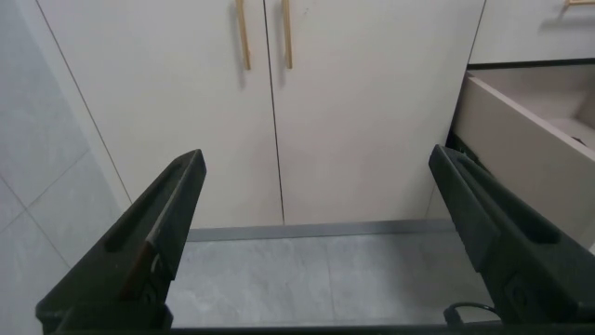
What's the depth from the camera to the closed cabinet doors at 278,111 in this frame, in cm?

66.4 centimetres

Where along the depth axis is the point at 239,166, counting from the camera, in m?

0.747 metres

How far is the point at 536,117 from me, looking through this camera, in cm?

48.9 centimetres

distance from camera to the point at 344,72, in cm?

61.6 centimetres

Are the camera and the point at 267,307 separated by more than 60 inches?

no

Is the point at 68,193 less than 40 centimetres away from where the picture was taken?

no

